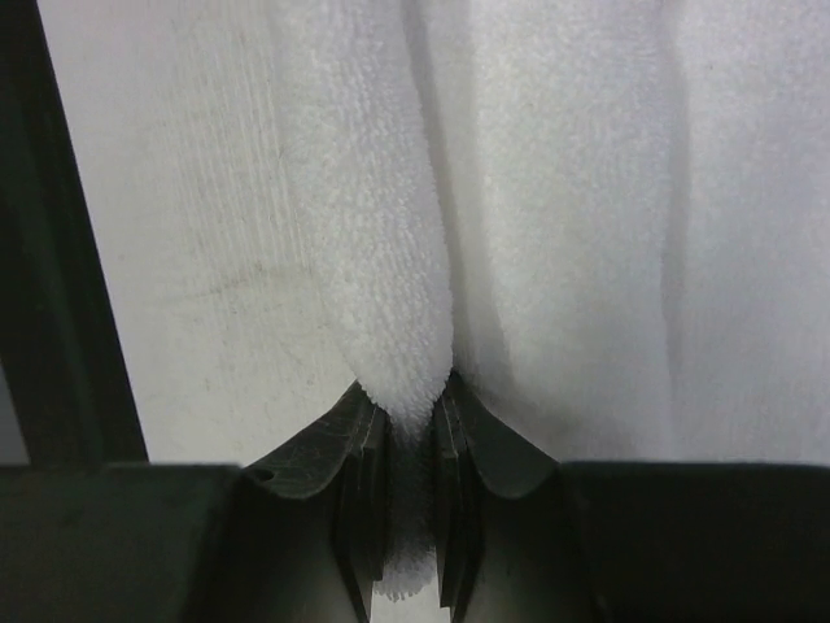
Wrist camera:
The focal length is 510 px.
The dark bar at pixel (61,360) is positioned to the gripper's left.
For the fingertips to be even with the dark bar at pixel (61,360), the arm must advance 82 millimetres.
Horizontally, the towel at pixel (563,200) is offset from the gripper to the right.
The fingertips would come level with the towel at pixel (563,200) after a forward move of 20 millimetres.
